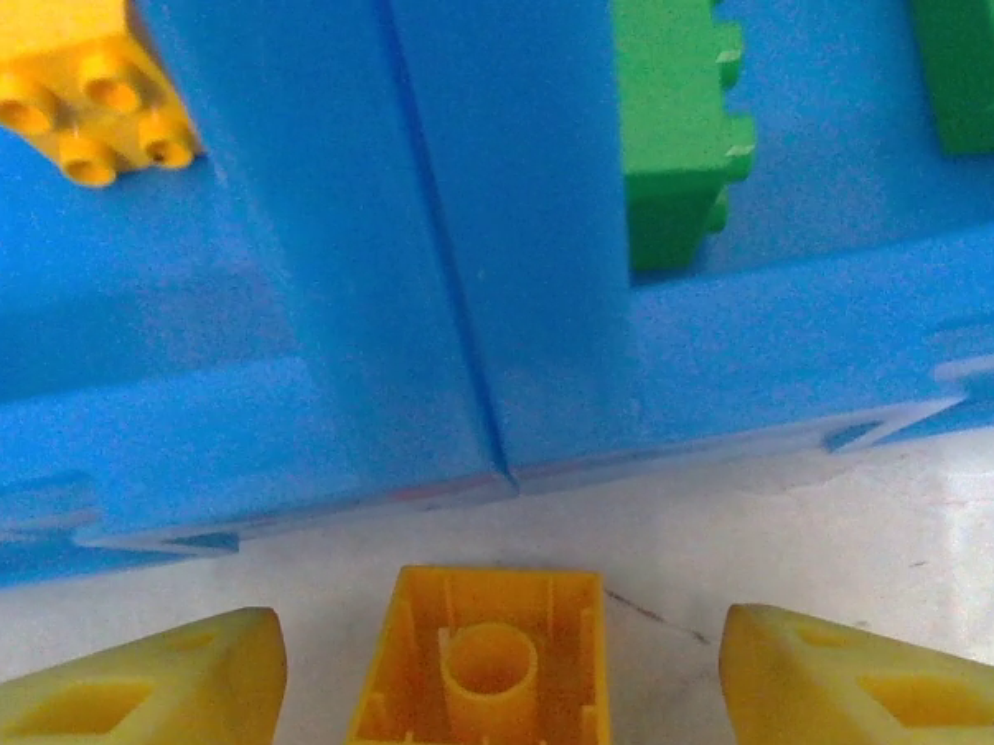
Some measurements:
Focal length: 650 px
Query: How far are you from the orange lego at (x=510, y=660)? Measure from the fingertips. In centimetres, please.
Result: 0.3
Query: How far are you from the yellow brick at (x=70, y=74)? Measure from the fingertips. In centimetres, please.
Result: 11.8
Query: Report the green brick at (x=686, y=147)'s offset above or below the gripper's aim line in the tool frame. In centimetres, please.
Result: up by 6.5
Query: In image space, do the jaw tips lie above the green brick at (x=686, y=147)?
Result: no
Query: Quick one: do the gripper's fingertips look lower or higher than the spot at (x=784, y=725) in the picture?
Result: higher
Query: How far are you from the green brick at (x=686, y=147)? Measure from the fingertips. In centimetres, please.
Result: 7.4
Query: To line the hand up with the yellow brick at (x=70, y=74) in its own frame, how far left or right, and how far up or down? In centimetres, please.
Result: left by 7.3 / up by 7.4
